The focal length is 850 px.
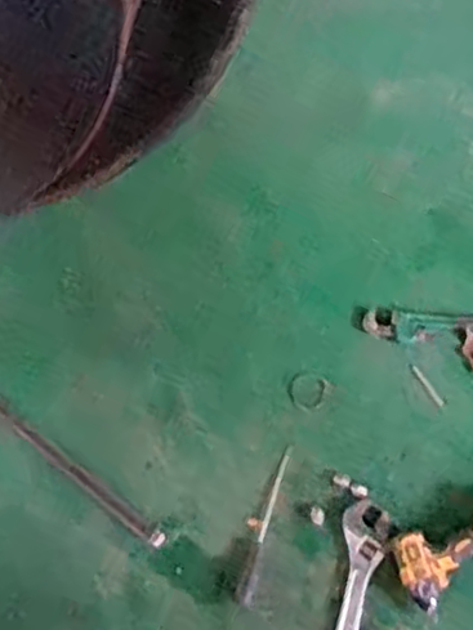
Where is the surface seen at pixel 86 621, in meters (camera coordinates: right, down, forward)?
(-0.255, 0.526, 1.515)

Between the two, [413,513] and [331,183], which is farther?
[331,183]

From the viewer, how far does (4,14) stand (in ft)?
5.275

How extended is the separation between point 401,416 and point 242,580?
0.409m

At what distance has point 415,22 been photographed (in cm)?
184.9

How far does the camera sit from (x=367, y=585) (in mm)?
1449

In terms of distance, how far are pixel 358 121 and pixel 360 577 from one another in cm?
99.3

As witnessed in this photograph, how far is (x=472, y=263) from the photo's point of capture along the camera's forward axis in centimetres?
174.9

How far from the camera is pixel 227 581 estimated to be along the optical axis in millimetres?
1508

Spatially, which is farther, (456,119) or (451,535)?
(456,119)

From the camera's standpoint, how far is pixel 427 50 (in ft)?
6.037

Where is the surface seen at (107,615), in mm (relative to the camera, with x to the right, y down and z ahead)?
(-220, 517, 1517)

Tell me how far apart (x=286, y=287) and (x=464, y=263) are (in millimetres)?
377

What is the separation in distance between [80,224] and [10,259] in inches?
6.07

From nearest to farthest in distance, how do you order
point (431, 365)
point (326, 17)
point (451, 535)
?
point (451, 535), point (431, 365), point (326, 17)

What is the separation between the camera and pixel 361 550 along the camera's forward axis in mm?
1479

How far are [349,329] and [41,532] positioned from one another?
0.695m

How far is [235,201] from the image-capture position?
1848mm

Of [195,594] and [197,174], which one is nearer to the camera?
[195,594]

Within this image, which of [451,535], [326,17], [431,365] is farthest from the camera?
[326,17]

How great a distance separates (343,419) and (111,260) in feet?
1.806

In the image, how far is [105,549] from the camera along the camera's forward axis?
1566 mm

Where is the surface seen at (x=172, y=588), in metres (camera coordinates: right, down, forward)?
(-0.111, 0.475, 1.522)
